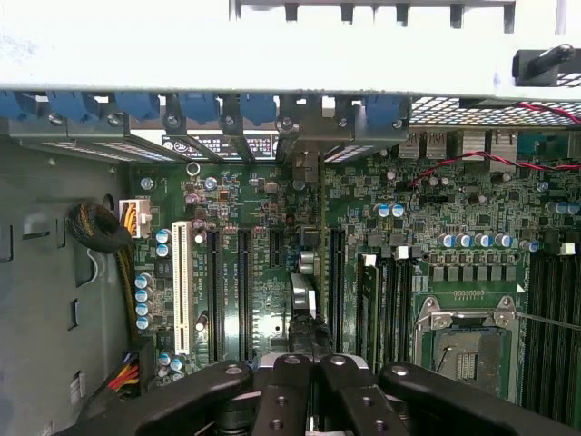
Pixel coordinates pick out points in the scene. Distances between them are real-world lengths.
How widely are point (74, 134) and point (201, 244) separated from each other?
4.76 inches

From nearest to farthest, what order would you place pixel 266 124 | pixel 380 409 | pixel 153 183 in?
pixel 380 409, pixel 266 124, pixel 153 183

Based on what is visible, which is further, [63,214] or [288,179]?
[288,179]

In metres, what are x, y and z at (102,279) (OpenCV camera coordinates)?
(-0.111, 0.034, 0.210)

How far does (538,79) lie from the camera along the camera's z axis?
0.09 metres

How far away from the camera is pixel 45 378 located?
0.16 metres

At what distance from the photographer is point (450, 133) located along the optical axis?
0.22 meters

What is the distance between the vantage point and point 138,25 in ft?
0.27

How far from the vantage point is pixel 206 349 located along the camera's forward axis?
0.24m

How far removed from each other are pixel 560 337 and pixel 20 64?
334 millimetres

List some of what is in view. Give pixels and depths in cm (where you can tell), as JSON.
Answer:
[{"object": "motherboard", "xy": [455, 272], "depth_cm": 24.2}, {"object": "gpu", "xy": [303, 303]}]

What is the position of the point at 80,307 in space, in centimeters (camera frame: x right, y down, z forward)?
(-11.1, 4.5, 18.8)

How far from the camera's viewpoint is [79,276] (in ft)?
0.61

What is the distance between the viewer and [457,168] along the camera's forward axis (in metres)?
0.24

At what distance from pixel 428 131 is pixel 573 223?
0.433 ft

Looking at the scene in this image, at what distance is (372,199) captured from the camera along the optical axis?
0.24 m

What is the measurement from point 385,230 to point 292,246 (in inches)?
2.53

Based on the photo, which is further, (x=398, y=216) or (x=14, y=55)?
(x=398, y=216)
